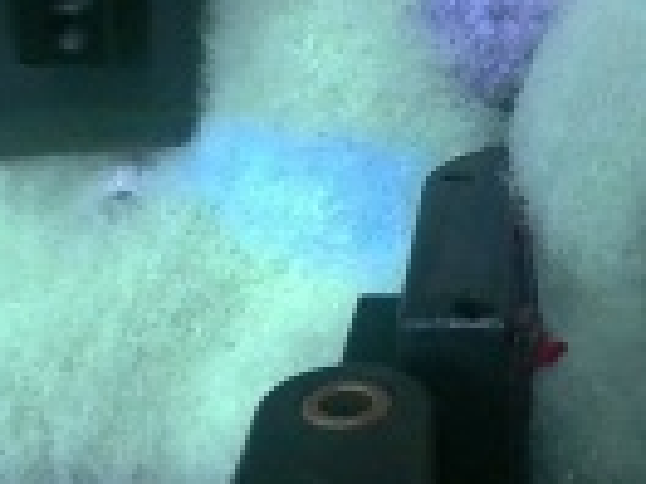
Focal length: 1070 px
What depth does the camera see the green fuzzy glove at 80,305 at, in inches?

4

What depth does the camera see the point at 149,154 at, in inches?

5

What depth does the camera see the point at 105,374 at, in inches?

4

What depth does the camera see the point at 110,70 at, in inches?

4

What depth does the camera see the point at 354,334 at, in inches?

3

